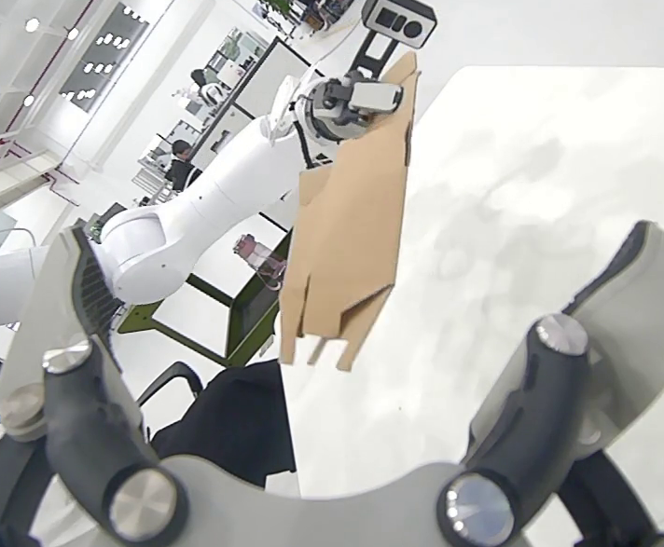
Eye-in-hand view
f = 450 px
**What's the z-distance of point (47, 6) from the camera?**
213.2 inches, roughly.

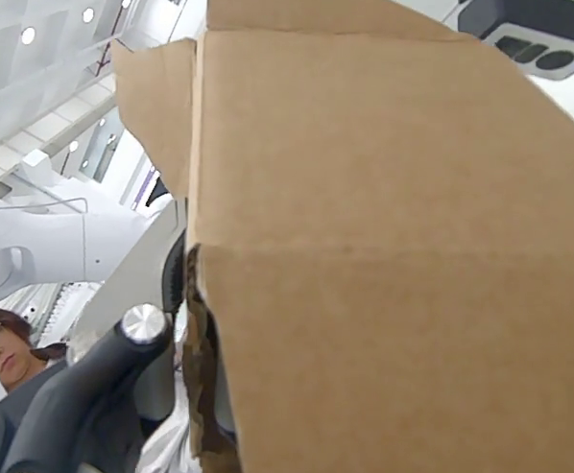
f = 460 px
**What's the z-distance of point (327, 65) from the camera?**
4.6 inches, roughly.

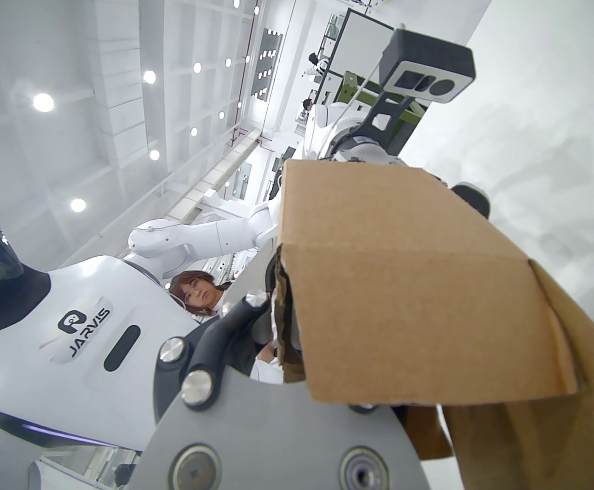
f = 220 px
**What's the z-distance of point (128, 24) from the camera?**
134.2 inches, roughly.

